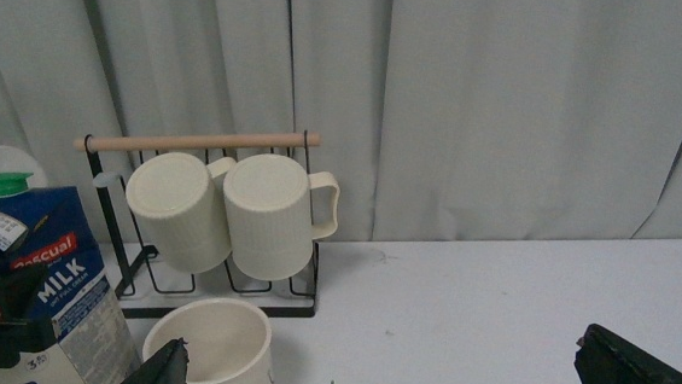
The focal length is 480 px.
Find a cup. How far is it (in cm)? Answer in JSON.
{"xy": [225, 333], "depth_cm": 40.7}
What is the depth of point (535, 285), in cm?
54.3
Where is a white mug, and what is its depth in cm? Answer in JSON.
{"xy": [172, 192], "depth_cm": 41.9}
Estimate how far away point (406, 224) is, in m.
0.613
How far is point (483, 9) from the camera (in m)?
0.455
